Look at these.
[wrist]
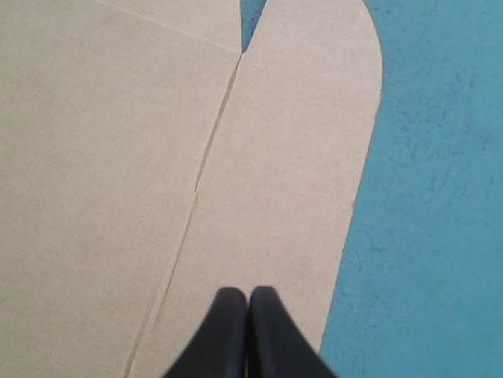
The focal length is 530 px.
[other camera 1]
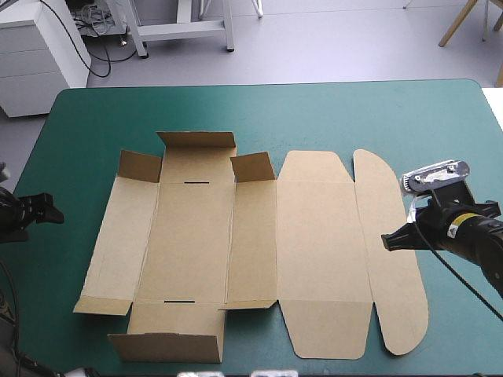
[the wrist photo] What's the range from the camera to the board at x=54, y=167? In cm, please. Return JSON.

{"result_cm": 32.5}

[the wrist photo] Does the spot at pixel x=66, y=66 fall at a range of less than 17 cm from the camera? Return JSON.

{"result": false}

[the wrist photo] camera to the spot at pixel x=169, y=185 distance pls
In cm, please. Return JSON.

{"result_cm": 33.3}

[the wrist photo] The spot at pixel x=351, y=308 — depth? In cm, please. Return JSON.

{"result_cm": 32.5}

